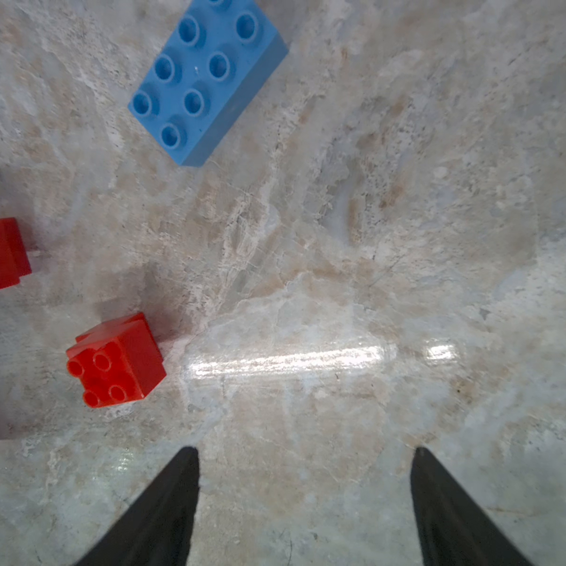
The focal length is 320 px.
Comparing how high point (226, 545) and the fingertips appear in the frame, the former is lower.
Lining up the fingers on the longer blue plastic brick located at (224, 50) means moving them 3.4 centimetres left and 10.8 centimetres up.
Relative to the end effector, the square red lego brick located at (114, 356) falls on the left.
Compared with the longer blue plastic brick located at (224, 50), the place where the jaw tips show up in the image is lower.
